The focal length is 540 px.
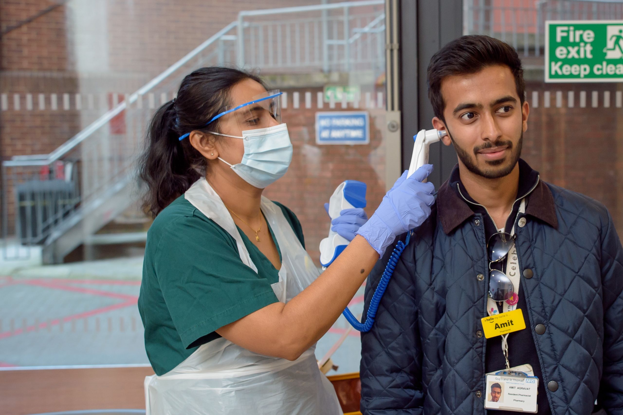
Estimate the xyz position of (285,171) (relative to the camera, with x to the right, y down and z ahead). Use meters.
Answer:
(-0.08, -0.12, 1.78)

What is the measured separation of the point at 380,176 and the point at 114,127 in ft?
5.21

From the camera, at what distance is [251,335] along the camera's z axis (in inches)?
54.3

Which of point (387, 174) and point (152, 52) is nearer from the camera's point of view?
point (387, 174)

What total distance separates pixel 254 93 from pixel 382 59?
127 centimetres

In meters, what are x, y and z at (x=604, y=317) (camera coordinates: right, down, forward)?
(0.75, 0.28, 1.39)

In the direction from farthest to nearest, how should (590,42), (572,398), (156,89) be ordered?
(156,89)
(590,42)
(572,398)

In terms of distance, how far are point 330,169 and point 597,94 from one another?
1.33m

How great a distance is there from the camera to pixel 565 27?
2.49m

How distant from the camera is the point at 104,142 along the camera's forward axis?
126 inches

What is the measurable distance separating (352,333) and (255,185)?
1705 mm

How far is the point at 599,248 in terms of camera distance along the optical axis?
1.36 meters

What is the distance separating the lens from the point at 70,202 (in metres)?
3.28

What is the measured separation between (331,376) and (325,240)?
1.77 feet

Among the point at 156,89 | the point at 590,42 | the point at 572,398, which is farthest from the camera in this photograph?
the point at 156,89

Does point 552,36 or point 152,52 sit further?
point 152,52

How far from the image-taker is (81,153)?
10.6ft

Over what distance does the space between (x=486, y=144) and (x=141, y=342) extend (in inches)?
104

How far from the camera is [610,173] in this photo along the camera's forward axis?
264 cm

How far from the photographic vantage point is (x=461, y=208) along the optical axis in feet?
4.66

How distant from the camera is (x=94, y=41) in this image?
313 centimetres

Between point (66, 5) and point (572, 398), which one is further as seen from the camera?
point (66, 5)

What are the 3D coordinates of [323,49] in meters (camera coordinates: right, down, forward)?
(0.07, -0.86, 2.96)
